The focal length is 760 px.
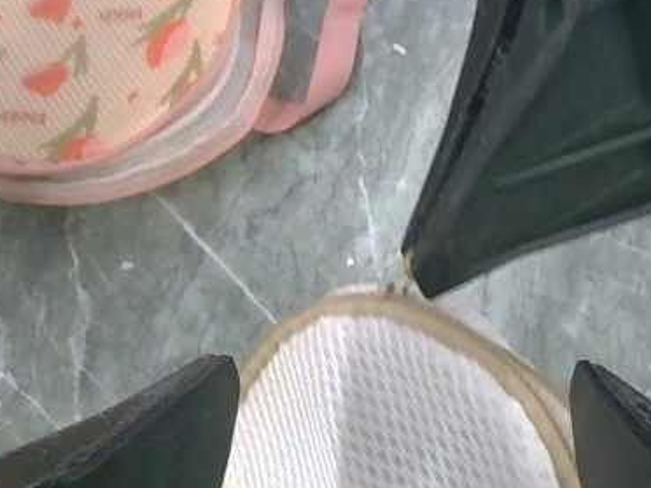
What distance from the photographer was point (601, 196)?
199mm

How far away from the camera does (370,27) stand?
0.435 meters

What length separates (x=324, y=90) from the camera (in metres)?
0.409

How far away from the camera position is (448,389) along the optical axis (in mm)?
183

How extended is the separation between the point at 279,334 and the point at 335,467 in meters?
0.044

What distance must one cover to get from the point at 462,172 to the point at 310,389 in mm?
74

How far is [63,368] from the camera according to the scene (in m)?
0.368

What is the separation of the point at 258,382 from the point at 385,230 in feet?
0.597

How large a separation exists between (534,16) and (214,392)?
108mm

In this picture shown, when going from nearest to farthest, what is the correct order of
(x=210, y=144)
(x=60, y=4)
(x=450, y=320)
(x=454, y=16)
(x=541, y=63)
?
(x=541, y=63), (x=450, y=320), (x=210, y=144), (x=60, y=4), (x=454, y=16)

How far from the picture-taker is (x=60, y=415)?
36.1 cm

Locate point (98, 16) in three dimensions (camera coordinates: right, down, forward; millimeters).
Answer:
(-112, -114, 405)

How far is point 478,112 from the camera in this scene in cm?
19.1

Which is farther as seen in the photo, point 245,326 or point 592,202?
point 245,326

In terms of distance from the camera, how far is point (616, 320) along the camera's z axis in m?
0.384

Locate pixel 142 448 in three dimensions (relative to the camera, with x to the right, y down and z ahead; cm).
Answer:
(-2.5, 2.8, 10.7)

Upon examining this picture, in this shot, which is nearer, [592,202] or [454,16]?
[592,202]

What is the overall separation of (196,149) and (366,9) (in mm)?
140

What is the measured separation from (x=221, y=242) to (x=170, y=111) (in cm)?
6.8

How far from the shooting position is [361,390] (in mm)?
200

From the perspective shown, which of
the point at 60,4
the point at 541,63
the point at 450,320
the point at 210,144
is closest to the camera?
the point at 541,63

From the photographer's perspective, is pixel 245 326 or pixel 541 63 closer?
pixel 541 63

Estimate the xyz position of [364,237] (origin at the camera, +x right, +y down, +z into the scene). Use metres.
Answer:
(0.022, -0.003, 0.394)
